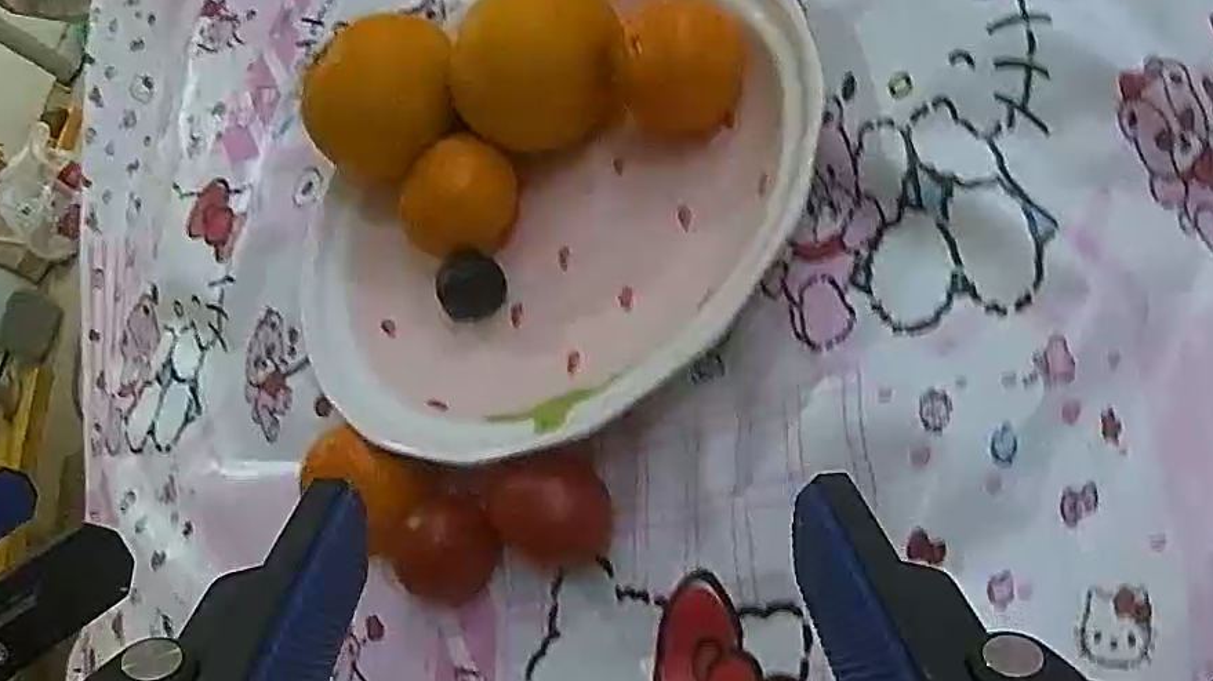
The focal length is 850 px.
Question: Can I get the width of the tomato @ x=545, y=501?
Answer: roughly 1.3 inches

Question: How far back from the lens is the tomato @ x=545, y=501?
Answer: roughly 8.6 inches

